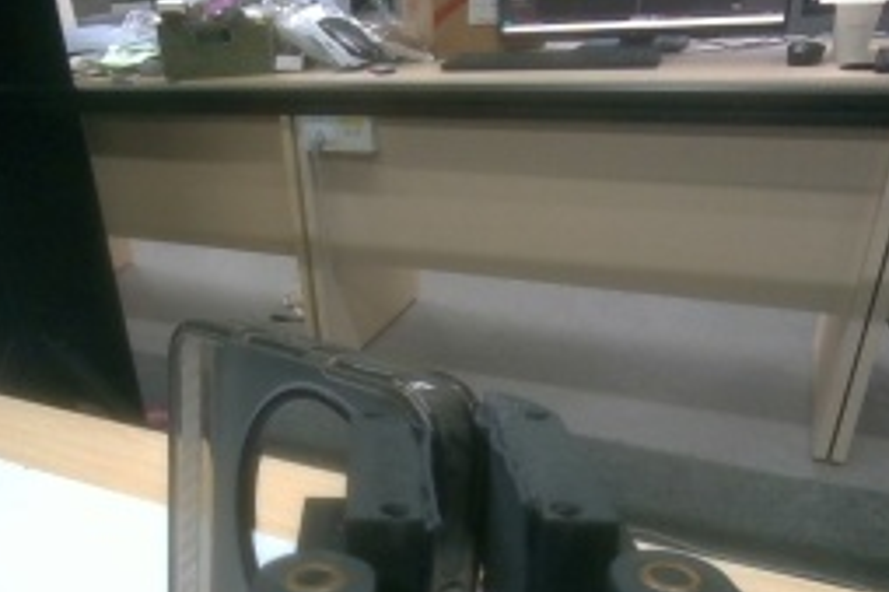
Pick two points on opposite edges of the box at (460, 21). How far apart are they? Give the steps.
True span ≈ 21.4 cm
Edges: (404, 21), (495, 21)
Span in pixels = 495 - 404 = 91 px
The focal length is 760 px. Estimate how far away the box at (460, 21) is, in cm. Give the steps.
Distance from the camera = focal length * true span / span in pixels = 760 * 21.4 / 91 = 178.7 cm
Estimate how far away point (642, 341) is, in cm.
208.8
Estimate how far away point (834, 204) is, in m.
1.348
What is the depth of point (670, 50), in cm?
158.4
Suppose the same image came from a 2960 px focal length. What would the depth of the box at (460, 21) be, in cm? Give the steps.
Distance from the camera = focal length * true span / span in pixels = 2960 * 21.4 / 91 = 696.1 cm
